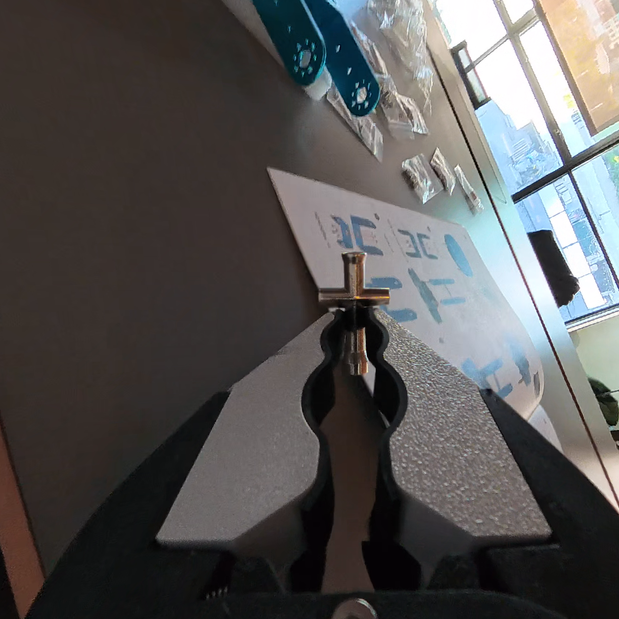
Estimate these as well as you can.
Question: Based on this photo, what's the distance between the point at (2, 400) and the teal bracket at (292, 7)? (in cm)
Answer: Roughly 23 centimetres

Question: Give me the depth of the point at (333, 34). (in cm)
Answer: Roughly 28 centimetres

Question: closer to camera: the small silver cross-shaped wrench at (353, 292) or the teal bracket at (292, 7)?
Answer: The small silver cross-shaped wrench

